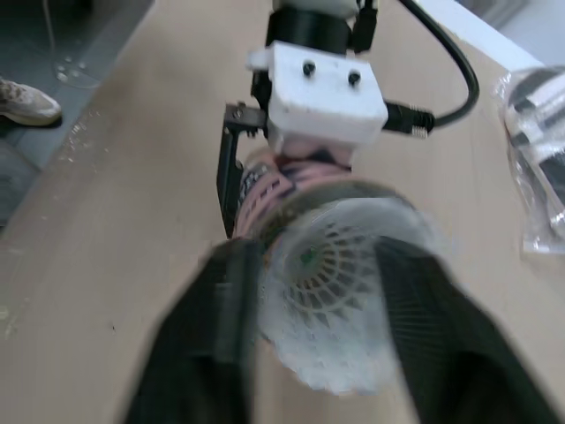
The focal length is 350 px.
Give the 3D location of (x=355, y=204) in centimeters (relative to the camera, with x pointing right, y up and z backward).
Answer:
(2.1, 0.3, -10.1)

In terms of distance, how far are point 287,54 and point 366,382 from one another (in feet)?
0.425

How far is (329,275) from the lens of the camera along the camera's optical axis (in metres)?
0.123

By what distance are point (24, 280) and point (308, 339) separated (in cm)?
17.2

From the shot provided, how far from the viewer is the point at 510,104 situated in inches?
20.70

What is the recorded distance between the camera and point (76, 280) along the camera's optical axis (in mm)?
199

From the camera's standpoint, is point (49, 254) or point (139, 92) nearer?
point (49, 254)

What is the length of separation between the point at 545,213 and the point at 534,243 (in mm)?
51

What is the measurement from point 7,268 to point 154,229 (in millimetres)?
82

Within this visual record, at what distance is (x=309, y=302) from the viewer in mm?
121

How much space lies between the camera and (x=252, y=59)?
18.0cm

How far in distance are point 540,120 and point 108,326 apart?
1.879 ft

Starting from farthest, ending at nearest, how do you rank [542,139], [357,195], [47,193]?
[542,139] > [47,193] > [357,195]

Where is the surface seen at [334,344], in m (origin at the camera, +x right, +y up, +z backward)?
(0.017, -0.044, -0.115)

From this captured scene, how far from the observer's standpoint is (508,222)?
1.348 feet

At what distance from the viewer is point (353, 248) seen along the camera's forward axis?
0.117 m

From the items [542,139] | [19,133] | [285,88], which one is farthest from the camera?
[19,133]

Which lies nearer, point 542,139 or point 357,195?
point 357,195

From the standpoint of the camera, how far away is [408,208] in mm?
105

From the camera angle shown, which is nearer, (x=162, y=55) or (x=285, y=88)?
(x=285, y=88)

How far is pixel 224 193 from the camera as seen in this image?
0.192 metres

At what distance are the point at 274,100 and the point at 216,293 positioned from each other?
0.287 feet

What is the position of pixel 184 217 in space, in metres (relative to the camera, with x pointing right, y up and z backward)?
(-0.071, -0.002, -0.240)
